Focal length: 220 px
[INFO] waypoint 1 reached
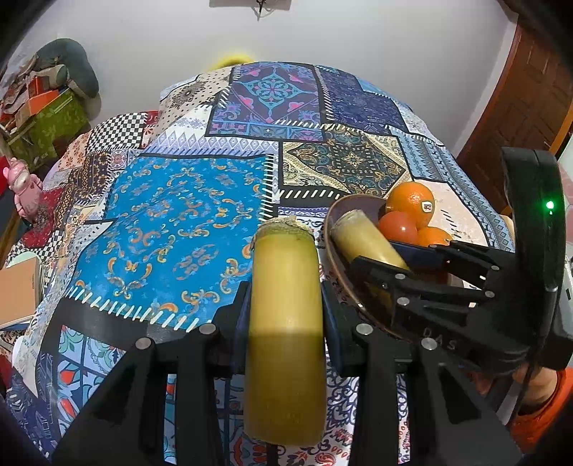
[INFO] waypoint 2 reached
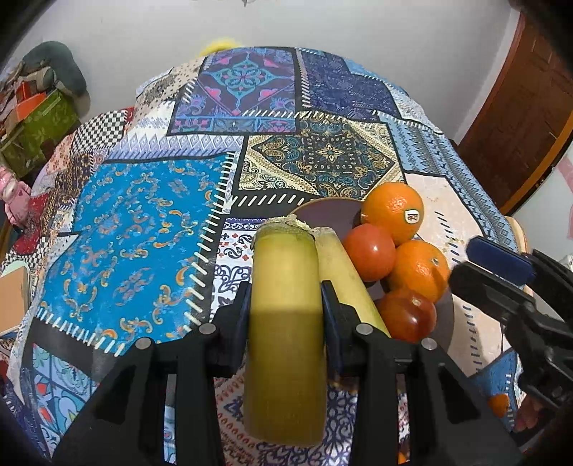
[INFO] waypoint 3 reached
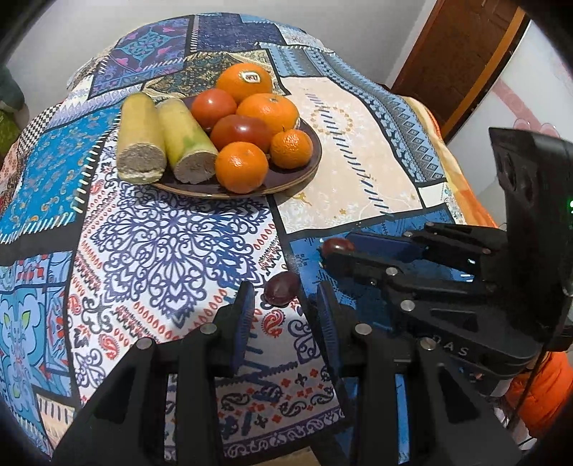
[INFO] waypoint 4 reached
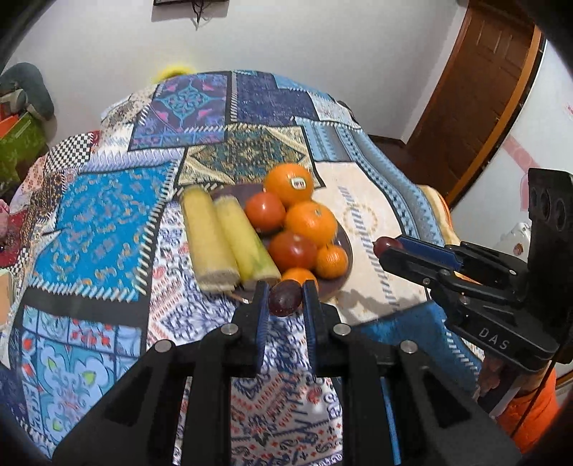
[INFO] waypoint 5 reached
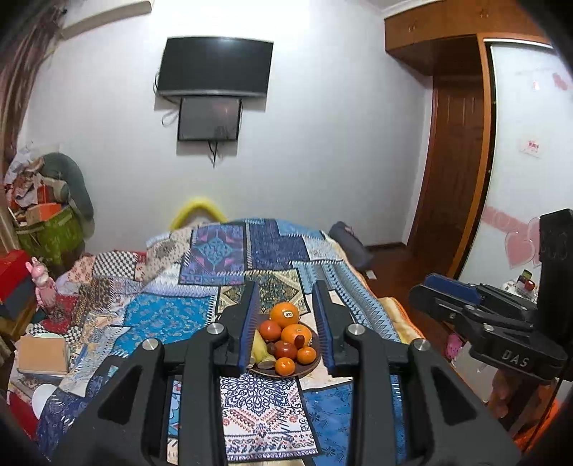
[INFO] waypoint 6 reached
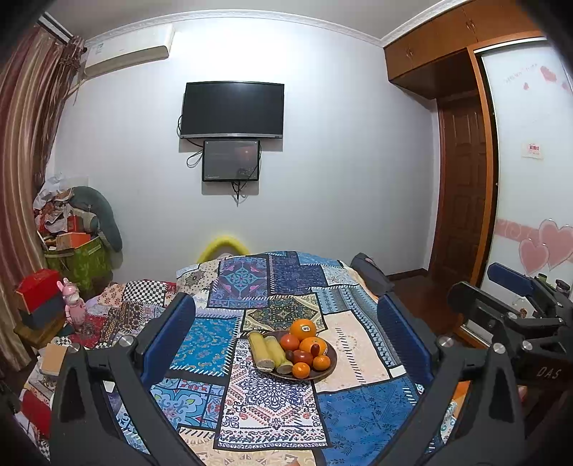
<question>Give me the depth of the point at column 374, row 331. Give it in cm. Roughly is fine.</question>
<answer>49 centimetres</answer>
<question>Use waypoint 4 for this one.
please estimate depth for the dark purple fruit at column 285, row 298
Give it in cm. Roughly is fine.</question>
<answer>12 centimetres</answer>
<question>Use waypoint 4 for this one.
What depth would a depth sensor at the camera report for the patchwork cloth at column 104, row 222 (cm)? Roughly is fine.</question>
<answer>21 centimetres</answer>
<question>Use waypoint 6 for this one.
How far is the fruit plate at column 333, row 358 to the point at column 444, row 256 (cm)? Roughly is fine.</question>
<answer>212 centimetres</answer>
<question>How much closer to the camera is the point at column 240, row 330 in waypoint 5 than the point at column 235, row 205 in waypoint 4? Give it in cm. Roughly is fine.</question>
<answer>15 centimetres</answer>
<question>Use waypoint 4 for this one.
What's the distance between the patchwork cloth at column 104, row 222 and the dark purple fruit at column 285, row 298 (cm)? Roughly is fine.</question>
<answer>26 centimetres</answer>
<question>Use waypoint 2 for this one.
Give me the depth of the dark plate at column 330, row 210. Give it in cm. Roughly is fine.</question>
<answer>22 centimetres</answer>
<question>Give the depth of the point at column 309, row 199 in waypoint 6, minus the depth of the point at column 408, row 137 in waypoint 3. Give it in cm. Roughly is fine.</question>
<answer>144 centimetres</answer>
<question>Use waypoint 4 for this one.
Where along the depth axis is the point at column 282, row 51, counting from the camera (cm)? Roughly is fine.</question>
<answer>101 centimetres</answer>
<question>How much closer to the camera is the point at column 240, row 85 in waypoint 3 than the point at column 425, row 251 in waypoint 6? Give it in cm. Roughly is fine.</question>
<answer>197 centimetres</answer>
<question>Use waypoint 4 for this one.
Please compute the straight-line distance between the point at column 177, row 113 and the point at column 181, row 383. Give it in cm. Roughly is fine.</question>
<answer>49 centimetres</answer>
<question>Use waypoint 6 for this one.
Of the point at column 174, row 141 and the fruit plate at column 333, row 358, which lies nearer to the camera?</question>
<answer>the fruit plate at column 333, row 358</answer>
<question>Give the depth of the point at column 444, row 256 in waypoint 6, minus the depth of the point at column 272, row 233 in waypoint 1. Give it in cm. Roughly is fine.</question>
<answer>176 centimetres</answer>
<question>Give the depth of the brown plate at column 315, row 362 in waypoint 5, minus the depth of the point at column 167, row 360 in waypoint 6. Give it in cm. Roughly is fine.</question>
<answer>29 centimetres</answer>
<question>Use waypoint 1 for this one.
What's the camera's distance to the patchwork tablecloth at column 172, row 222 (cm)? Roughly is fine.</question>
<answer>20 centimetres</answer>
